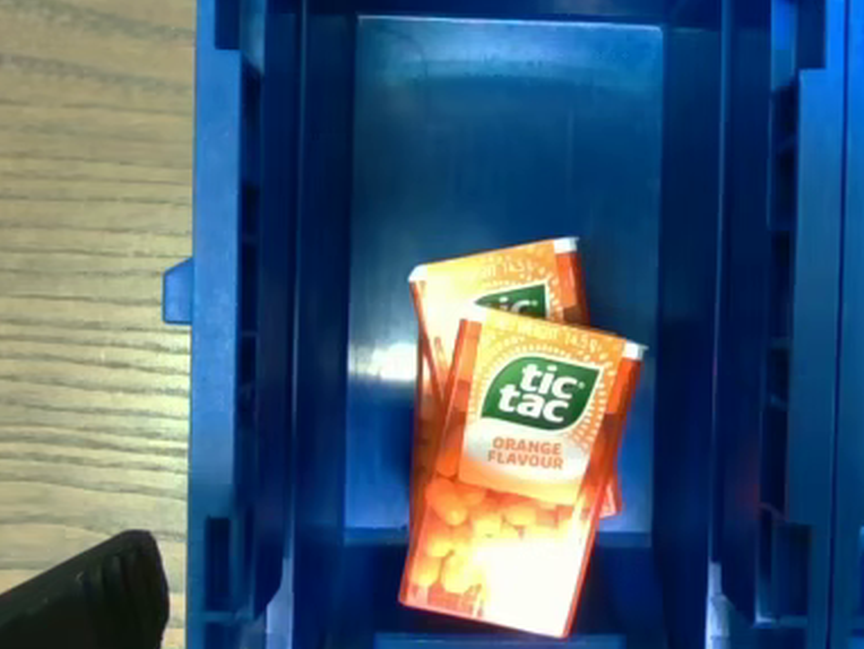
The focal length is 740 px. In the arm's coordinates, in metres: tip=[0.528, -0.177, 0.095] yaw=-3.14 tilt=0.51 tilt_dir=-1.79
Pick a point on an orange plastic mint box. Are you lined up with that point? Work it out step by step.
Orange plastic mint box: pixel (546, 376)
Going straight down, the gripper lands at: (489, 501)
Offset right in the picture ≈ 0.010 m
Offset up in the picture ≈ 0.025 m
Picture right, in the arm's axes = (cos(yaw), sin(yaw)) = (cos(-3.14), sin(-3.14)) = (-1.000, -0.002)
Picture up, in the arm's axes = (-sin(yaw), cos(yaw)) = (0.002, -1.000)
Move = offset right × picture right + offset up × picture up = 0.010 × (-1.000, -0.002) + 0.025 × (0.002, -1.000) = (-0.010, -0.025) m
New position = tip + move = (0.528, -0.177) + (-0.010, -0.025) = (0.518, -0.202) m
Length of the move = √((-0.010)² + (-0.025)²) = 0.027 m
Lined up (within 0.02 m)? 0.027 ≥ 0.02, so no
